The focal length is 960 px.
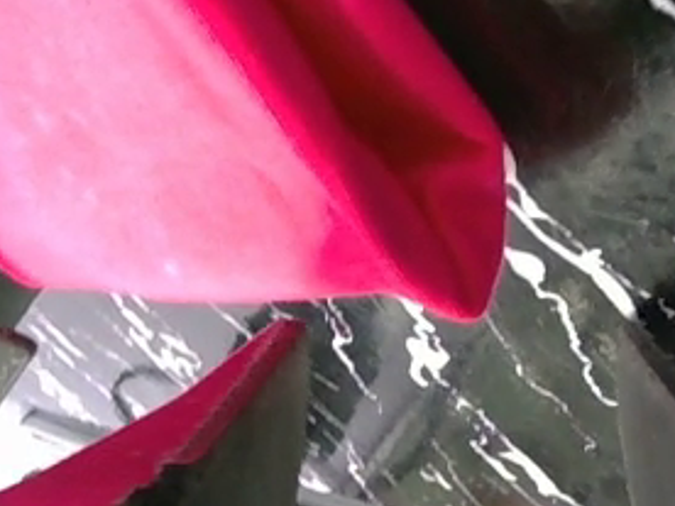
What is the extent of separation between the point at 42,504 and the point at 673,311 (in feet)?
0.289

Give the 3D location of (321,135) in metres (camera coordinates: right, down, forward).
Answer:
(-0.002, -0.014, 0.115)

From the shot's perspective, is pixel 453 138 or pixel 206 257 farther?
pixel 206 257

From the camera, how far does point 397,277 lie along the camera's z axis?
0.390 ft

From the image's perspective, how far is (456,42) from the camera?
0.121 m

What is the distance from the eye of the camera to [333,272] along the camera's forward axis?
14.5cm

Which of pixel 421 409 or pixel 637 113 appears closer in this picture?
pixel 637 113

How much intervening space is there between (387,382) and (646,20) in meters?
0.143

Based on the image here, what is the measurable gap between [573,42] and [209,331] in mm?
201

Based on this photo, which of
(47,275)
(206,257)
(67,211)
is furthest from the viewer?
(47,275)

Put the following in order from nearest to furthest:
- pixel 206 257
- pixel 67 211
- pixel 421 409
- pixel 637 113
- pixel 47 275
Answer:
pixel 637 113
pixel 206 257
pixel 67 211
pixel 421 409
pixel 47 275

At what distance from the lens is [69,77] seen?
16.7 centimetres

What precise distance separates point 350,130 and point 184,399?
0.123 ft

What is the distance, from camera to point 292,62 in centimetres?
11.4

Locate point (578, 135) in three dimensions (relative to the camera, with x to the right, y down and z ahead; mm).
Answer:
(31, -15, 119)

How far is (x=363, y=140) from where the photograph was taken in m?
0.119

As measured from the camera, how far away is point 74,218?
206 millimetres

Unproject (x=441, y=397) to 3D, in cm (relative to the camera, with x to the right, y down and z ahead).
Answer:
(2.3, 3.2, 21.3)

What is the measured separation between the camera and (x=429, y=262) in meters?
0.120

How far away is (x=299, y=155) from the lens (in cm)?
12.2

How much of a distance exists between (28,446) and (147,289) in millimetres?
720

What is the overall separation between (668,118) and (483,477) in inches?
5.78
